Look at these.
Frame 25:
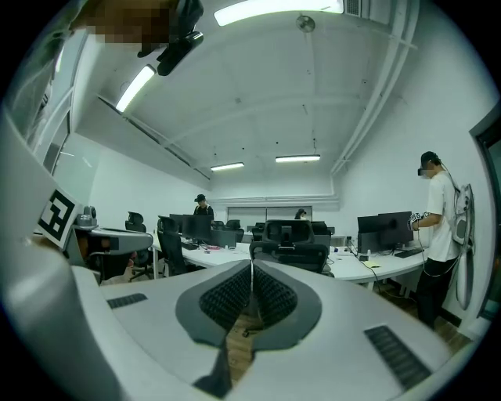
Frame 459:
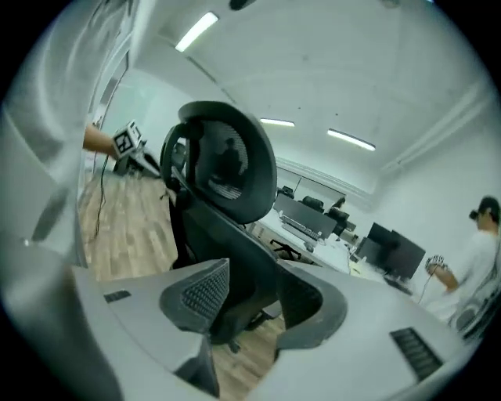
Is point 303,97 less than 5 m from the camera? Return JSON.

{"result": true}

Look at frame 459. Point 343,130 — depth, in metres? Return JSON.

{"result_m": 2.62}

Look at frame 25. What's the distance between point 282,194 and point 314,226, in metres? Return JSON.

{"result_m": 2.11}

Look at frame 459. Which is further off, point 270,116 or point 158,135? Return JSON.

{"result": "point 270,116"}

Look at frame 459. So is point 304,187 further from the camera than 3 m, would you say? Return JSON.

{"result": true}

